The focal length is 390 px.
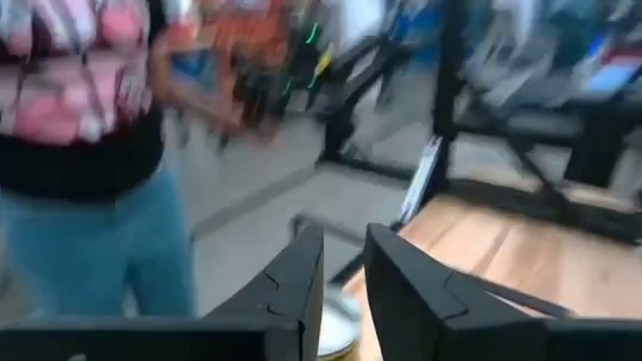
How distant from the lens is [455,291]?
68 mm

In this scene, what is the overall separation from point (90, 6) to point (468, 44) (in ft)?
1.73

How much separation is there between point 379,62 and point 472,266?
1.583ft

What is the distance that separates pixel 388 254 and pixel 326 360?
0.606 feet

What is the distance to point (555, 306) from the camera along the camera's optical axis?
0.46 metres

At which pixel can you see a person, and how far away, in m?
(67,138), 0.543 m

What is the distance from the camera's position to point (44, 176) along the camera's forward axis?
1.857ft

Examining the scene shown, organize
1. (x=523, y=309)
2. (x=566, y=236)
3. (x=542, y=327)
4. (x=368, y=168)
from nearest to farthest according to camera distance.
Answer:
(x=542, y=327)
(x=523, y=309)
(x=566, y=236)
(x=368, y=168)

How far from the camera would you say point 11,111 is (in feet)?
1.66

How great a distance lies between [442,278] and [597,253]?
0.62 m

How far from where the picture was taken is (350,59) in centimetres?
81.3

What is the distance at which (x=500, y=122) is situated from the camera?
0.62m

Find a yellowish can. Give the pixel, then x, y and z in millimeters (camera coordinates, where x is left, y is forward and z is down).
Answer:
(334, 346), at (-8, 249, 106)

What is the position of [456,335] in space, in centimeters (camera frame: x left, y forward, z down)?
(-2.1, 6.1, 2.4)

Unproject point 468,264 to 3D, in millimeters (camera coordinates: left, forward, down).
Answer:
(-204, 540, 116)

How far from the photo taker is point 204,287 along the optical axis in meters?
1.65

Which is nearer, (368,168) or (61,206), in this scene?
(61,206)

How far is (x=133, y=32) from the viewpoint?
521mm

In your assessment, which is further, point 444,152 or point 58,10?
point 444,152
